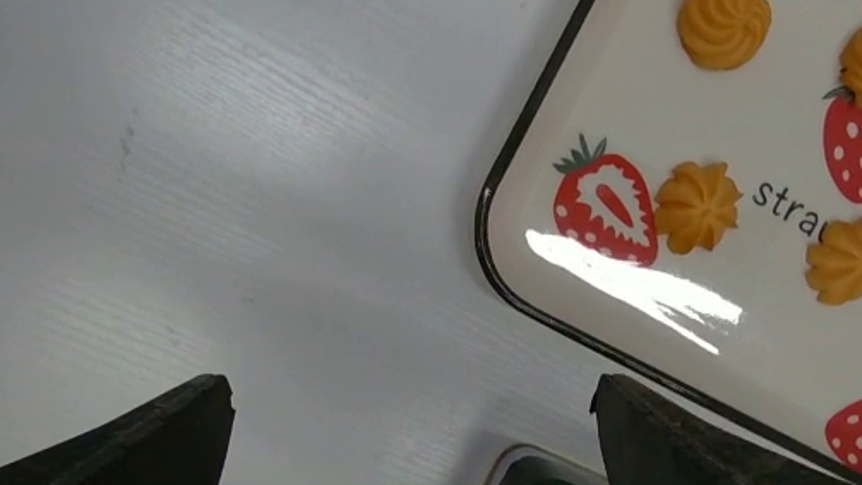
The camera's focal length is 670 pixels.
Query: If an object sitting exactly at the photo's centre swapped places with the cookie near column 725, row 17, which way would that object move, left or right?
Result: right
Query: Should someone behind the camera, looking the same way, grab the cookie with their left or right hand if they want to reach across their body?
Result: left
